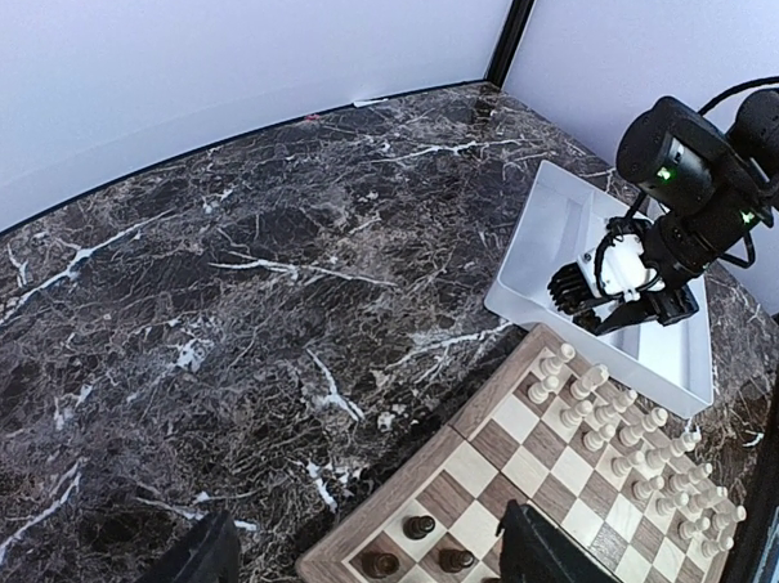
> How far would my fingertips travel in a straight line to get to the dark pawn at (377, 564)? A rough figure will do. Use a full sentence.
Distance from the claw tips to the dark pawn at (377, 564) is estimated at 16 cm.
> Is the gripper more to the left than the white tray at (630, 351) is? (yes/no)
yes
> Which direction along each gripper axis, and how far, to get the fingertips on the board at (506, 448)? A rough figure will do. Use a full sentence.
It's 10 cm right, 13 cm down and 16 cm forward in the gripper's frame.
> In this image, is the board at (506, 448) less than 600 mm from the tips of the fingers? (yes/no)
yes
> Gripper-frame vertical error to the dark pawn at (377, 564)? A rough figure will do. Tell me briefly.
Move 14 cm down.
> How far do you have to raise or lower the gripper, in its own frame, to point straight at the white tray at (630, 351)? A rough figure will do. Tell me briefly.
Move the gripper 12 cm down.
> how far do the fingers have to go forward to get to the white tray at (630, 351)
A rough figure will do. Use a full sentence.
The remaining forward travel before the fingers are even with the white tray at (630, 351) is 27 cm.
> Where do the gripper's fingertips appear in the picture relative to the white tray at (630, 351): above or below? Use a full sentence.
The gripper's fingertips appear below the white tray at (630, 351) in the picture.
